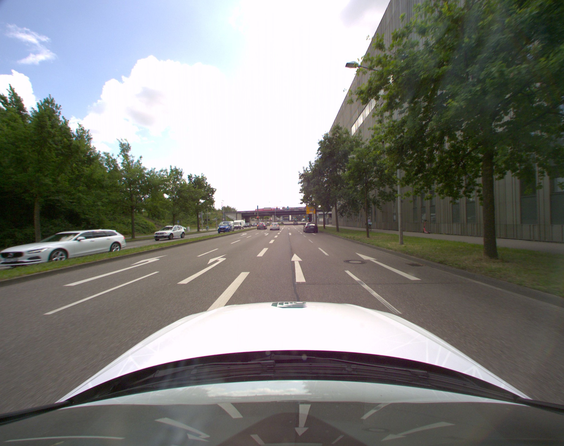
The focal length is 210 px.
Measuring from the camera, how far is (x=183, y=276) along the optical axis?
6114mm

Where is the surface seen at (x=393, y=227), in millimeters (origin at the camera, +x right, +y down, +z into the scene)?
(13239, 711, 26012)

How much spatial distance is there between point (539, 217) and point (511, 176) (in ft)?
13.6

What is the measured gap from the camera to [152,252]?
1118 centimetres

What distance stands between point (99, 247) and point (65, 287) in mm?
7363

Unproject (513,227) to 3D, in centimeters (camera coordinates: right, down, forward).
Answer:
(1312, 35, 1218)

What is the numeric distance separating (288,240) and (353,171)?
24.4ft

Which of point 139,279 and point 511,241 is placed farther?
point 511,241

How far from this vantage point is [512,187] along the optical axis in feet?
40.0

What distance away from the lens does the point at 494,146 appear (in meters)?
5.55

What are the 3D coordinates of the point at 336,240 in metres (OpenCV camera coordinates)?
(4.11, 1.50, 17.02)

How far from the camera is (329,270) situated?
662cm

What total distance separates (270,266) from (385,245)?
22.4ft

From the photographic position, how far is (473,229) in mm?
14853

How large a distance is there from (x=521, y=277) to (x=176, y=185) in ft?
126

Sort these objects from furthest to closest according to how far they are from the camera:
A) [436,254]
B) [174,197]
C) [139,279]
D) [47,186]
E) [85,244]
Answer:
1. [174,197]
2. [47,186]
3. [85,244]
4. [436,254]
5. [139,279]

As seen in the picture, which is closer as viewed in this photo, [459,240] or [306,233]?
[459,240]

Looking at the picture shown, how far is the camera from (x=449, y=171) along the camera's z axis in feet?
30.5

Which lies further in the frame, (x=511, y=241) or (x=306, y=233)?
(x=306, y=233)

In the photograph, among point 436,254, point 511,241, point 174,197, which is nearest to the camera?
point 436,254

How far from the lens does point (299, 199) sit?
4449cm

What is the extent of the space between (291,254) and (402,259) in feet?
15.2

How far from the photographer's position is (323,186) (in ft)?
79.2
